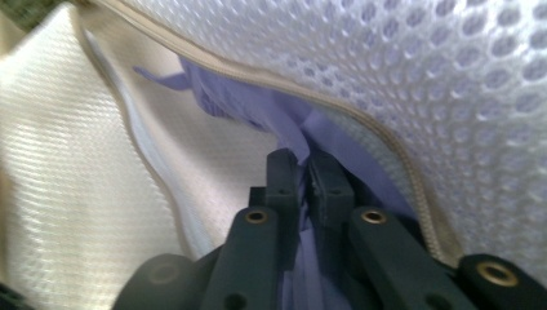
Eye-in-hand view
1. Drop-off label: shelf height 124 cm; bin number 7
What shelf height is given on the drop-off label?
124 cm
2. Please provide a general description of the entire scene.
A dark gripper with brass-coloured fittings reaches toward the opening of a pale mesh item edged with a zipper. Purple fabric lies inside the opening and between the gripper's fingers. A patch of green is visible in the upper left corner.
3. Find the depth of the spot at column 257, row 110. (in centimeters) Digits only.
11
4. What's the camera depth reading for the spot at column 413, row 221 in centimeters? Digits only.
8
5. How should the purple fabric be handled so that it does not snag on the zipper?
Pull it gently, clear of the teeth.
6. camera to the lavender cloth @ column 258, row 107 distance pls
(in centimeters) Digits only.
11
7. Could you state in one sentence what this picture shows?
The picture shows a dark gripper holding purple fabric at the zippered opening of a whitish mesh item.
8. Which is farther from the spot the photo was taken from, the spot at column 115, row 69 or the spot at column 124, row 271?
spot at column 115, row 69
